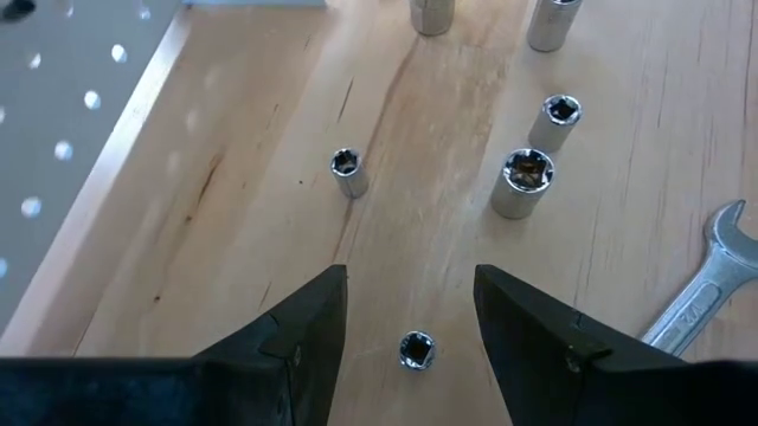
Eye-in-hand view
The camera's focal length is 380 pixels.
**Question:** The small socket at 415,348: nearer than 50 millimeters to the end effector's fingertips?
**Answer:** yes

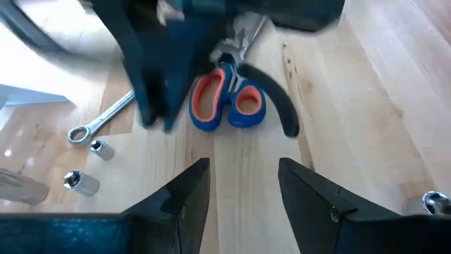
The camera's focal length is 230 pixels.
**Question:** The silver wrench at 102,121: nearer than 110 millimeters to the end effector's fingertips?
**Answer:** no

